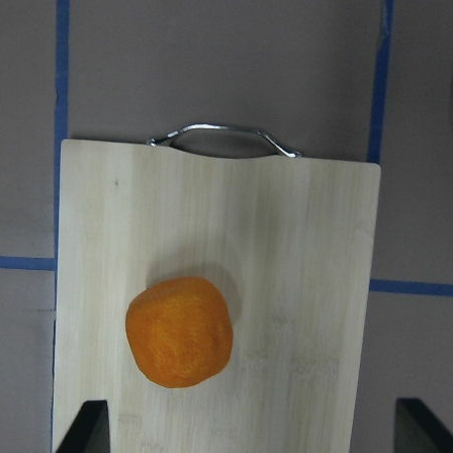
In order to align with the orange near column 178, row 323, should the arm translate left or right?
left
Estimate how much forward motion is left before the fingertips draw level with the orange near column 178, row 323. In cm, please.
11.5
